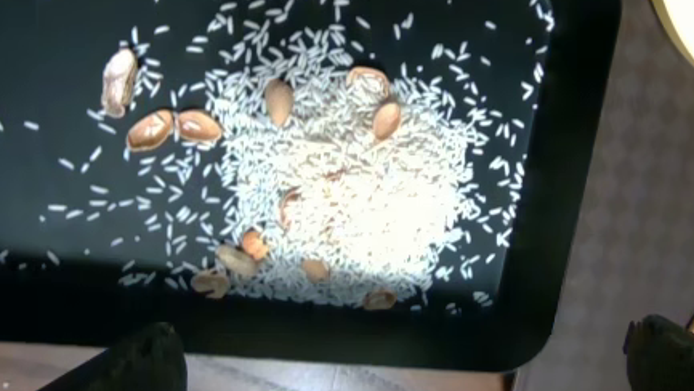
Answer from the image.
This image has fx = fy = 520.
Please tell me the depth of pixel column 566, row 229 as seen from the camera. Round it. Answer in a sentence. -> Measured from the camera, pixel column 566, row 229 is 9 in away.
For this image, determine the depth of pixel column 683, row 313. Round it. Answer in a sentence. -> Pixel column 683, row 313 appears at a camera distance of 11 in.
Pixel column 681, row 84 from pixel column 455, row 257, distance? Round it. Answer in a sentence. -> The estimated distance from pixel column 455, row 257 to pixel column 681, row 84 is 6 in.
Depth of pixel column 455, row 257 from the viewer? Round it. Answer in a sentence. -> The camera sees pixel column 455, row 257 at a depth of 10 in.
